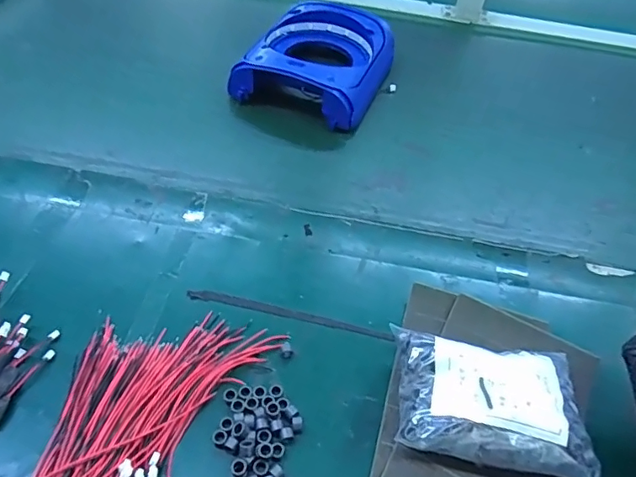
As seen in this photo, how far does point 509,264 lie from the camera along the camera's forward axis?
495 mm

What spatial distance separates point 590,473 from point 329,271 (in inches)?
9.77

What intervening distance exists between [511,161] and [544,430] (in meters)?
0.382

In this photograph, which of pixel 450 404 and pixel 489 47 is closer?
pixel 450 404

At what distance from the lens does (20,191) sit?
0.491m

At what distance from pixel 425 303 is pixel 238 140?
11.60 inches

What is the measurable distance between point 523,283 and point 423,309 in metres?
0.114

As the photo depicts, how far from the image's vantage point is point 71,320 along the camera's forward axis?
0.408 meters

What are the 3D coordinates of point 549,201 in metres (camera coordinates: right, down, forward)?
(0.270, -0.043, 0.590)

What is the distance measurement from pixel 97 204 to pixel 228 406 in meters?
0.249

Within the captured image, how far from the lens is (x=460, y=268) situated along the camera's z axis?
1.592 feet

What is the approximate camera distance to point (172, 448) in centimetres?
34.9

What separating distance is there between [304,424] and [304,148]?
0.329 m

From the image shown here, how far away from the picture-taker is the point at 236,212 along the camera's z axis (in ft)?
1.670

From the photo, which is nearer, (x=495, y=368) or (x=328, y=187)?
(x=495, y=368)

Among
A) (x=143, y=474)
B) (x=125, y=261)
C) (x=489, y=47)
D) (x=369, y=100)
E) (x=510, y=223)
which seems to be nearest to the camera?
(x=143, y=474)

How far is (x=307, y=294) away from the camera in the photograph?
17.64 inches

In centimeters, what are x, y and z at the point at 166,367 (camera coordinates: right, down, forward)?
(-11.4, 9.7, 38.2)

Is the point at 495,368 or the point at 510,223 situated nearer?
the point at 495,368

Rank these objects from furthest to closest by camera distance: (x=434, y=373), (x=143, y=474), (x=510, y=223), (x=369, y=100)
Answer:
1. (x=369, y=100)
2. (x=510, y=223)
3. (x=434, y=373)
4. (x=143, y=474)

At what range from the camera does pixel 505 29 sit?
2.664ft

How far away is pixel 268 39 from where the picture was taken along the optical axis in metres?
0.670

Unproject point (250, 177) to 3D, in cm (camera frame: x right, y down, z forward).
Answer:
(-7.4, -6.6, 55.2)
